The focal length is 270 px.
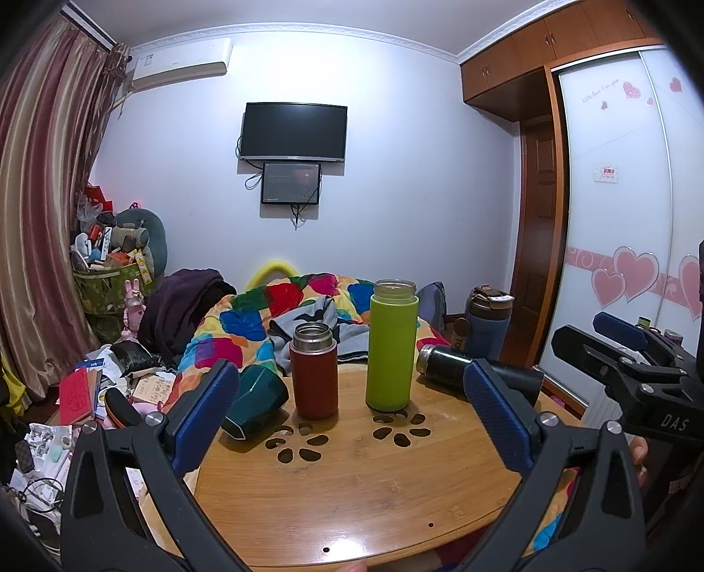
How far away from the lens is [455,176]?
2.093 m

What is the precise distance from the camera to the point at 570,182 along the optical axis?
3.641 ft

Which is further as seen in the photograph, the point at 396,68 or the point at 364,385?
the point at 396,68

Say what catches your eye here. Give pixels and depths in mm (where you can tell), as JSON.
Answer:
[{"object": "patchwork quilt", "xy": [246, 324], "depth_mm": 862}, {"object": "taller lime-green bottle", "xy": [390, 346], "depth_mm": 334}, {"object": "short red thermos cup", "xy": [313, 372], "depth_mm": 316}, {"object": "dark green cup", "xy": [255, 403], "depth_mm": 290}, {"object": "round bamboo counter", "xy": [352, 484], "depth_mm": 230}, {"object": "black bottle", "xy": [458, 369]}]

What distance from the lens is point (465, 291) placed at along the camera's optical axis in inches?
93.77

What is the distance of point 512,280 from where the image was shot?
94.80 inches

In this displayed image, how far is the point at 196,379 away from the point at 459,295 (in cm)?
228.3

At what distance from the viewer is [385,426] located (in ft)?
1.074

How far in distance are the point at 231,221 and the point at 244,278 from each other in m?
0.436

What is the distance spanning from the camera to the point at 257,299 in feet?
3.036

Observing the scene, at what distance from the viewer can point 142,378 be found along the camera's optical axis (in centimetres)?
59.8

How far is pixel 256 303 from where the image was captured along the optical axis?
0.917 m

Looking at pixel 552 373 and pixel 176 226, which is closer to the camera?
pixel 552 373

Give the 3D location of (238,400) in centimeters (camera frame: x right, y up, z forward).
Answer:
(-13.6, -13.8, 28.1)

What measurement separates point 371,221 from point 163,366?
5.606ft

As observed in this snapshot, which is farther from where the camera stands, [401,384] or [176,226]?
[176,226]

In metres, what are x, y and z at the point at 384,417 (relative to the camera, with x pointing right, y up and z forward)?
(0.044, -0.186, 0.343)

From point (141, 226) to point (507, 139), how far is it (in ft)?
10.960
